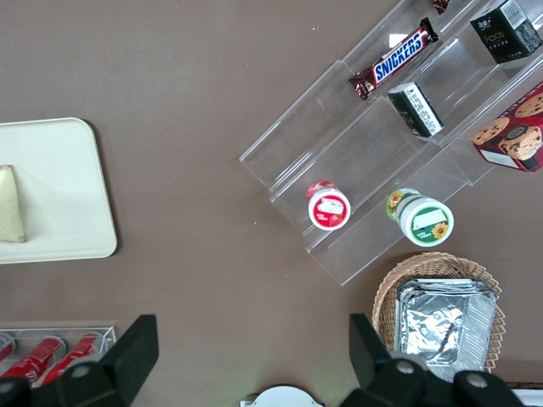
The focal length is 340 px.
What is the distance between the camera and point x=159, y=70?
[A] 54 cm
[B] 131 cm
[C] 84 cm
A
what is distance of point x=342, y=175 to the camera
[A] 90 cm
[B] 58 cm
B
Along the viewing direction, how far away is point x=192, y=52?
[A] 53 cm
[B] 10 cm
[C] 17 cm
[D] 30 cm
A
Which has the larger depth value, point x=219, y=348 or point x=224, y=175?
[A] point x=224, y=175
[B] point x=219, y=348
B
